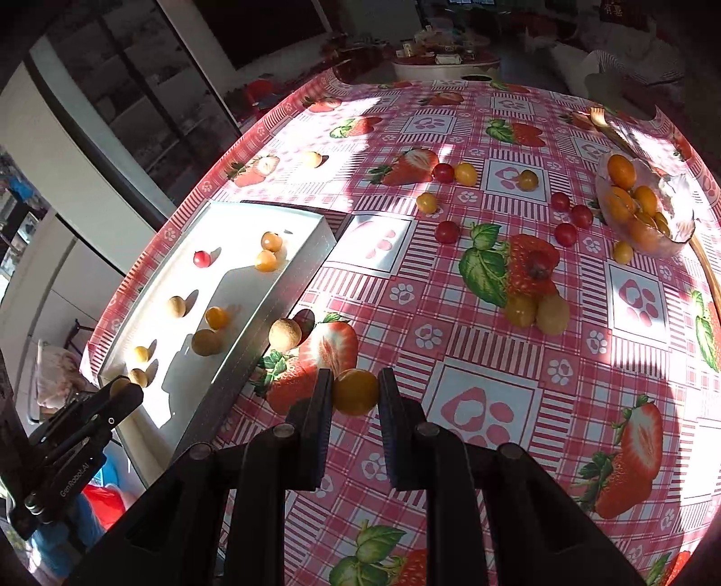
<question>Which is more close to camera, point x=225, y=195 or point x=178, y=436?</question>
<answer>point x=178, y=436</answer>
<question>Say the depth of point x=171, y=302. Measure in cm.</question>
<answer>25.4 cm</answer>
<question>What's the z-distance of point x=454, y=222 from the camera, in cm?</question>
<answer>22.6 cm</answer>
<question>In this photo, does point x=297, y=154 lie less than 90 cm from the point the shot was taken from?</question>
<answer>yes</answer>
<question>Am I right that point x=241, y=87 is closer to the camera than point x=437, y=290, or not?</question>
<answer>no</answer>
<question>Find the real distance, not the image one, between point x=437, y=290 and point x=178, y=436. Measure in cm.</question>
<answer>25.9 cm</answer>
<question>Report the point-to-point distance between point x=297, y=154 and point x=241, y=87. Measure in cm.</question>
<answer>237.5 cm</answer>
